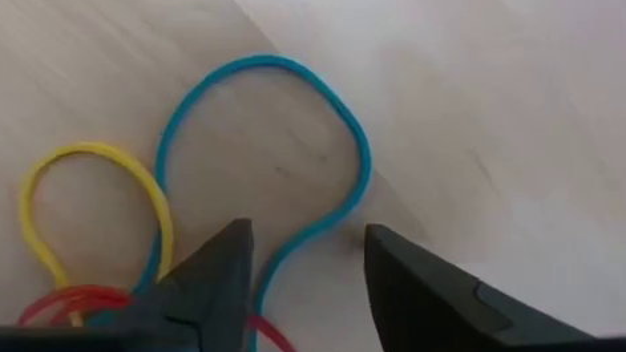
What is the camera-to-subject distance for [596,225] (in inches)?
4.87

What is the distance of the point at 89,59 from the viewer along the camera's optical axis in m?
0.093

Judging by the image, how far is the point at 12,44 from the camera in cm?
8.9

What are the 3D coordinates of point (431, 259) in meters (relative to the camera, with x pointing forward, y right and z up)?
(0.086, 0.022, -0.016)

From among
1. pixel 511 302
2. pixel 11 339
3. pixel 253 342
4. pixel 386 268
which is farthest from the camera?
pixel 253 342

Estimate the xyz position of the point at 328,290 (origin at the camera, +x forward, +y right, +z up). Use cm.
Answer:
(11.6, 0.4, -3.0)

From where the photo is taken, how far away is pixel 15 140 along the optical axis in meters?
0.094

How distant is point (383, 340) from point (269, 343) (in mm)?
37

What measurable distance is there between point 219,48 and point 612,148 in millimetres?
103

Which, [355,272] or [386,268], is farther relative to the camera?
[355,272]

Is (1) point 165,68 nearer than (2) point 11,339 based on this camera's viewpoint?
No

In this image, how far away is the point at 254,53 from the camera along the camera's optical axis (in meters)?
0.098

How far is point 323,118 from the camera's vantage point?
0.105 meters

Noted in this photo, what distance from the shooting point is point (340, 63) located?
10.2 centimetres

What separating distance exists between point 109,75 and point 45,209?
37 mm

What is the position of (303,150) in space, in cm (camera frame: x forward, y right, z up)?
(10.6, -0.3, 0.6)

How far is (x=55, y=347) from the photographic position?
1.29 inches

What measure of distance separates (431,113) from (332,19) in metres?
0.033

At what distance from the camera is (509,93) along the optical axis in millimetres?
111

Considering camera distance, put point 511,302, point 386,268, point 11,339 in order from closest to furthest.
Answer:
point 11,339 → point 511,302 → point 386,268

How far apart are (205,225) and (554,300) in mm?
99

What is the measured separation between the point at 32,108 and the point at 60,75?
10 mm

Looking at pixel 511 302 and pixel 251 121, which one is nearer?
pixel 511 302
